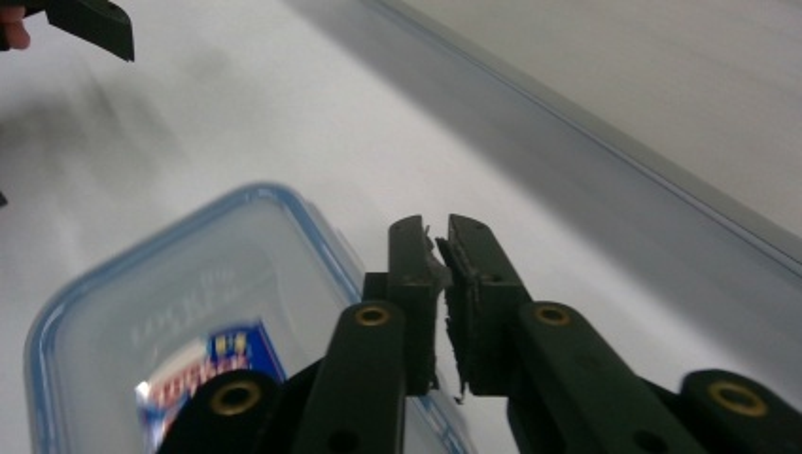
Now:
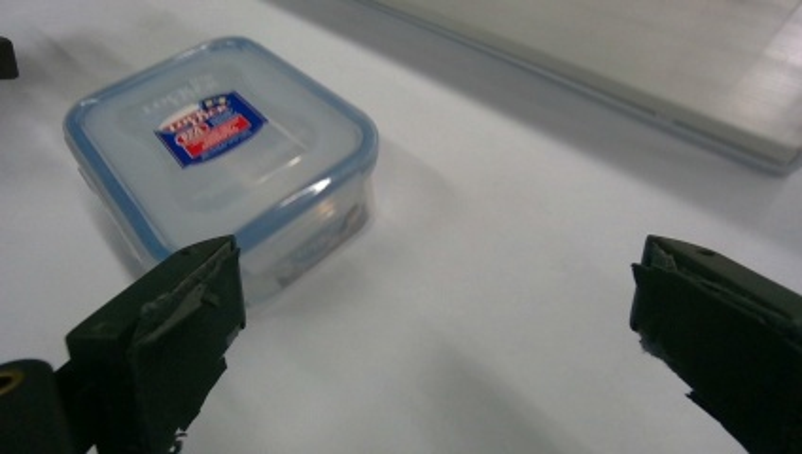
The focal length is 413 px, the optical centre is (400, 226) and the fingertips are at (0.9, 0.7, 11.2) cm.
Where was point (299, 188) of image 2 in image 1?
out of view
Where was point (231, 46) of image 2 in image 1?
[269, 197]
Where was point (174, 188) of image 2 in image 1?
out of view
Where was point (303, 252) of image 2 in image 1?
out of view
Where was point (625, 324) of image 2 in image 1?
out of view
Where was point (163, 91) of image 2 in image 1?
[164, 300]
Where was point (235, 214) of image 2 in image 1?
out of view
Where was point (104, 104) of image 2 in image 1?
[82, 307]
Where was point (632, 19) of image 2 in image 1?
out of view
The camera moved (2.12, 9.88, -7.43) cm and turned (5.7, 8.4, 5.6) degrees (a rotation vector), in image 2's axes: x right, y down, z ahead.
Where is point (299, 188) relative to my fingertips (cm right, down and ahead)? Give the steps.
Same point in image 1: out of view, so can't triangulate
Depth by eye ≈ 14.3 cm
Right of the camera = (x - centre x) · depth / focal length = (299 - 400) · 14.3 / 413 = -3.5 cm
Down from the camera = (y - centre y) · depth / focal length = (188 - 226) · 14.3 / 413 = -1.3 cm
Offset = (right, down, depth) - fingertips = (-3.5, -1.3, 14.3) - (0.9, 0.7, 11.2) = (-4.4, -2.0, 3.1) cm
Is that point where the fingertips would close? no
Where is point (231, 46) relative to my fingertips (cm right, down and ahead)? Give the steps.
Same point in image 1: (269, 197)
Lens distortion: small
Without the rotation = (269, 197) rotated by (-5.7, -8.4, -5.6) degrees = (198, 254)
Parallax in y = 254 - 46 = 208 px
Pixels from centre = 254 - 226 = 28 px
Depth = (focal length · move down - pixels from centre · move ahead) / parallax = (413 · 9.88 - 28 · (-7.43)) / 208 = (4080.44 - (-208.04)) / 208 = 4288.48 / 208 = 20.6 cm
Right of the camera = (x - centre x) · depth / focal length = (231 - 400) · 20.6 / 413 = -8.4 cm
Down from the camera = (y - centre y) · depth / focal length = (46 - 226) · 20.6 / 413 = -9.0 cm
Offset = (right, down, depth) - fingertips = (-8.4, -9.0, 20.6) - (0.9, 0.7, 11.2) = (-9.3, -9.7, 9.4) cm
Is that point where the fingertips would close? no
